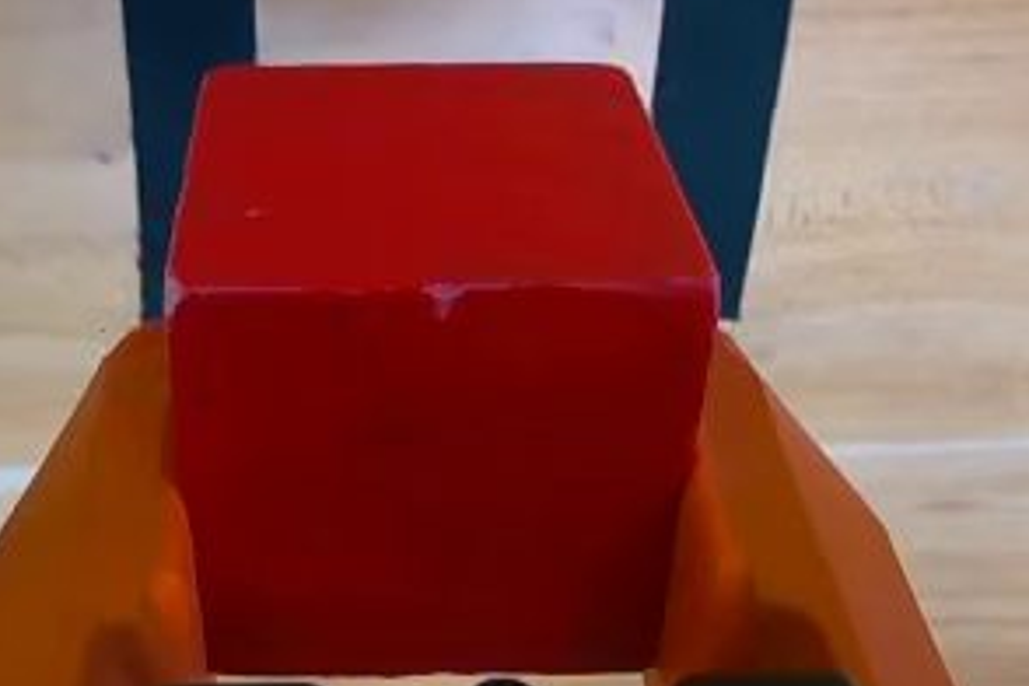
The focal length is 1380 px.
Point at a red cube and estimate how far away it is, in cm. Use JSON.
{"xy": [442, 278], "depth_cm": 10.2}
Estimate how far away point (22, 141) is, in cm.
21.7
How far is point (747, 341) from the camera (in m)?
0.240
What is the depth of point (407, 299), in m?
0.102
